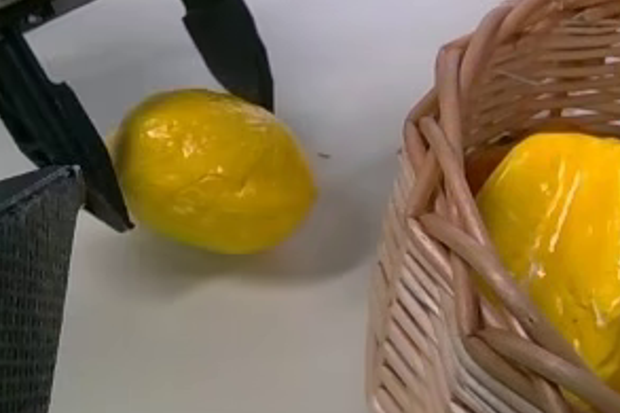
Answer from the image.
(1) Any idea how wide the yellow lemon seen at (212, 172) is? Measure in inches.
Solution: 2.6 inches
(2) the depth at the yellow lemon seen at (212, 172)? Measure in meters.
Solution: 0.260 meters
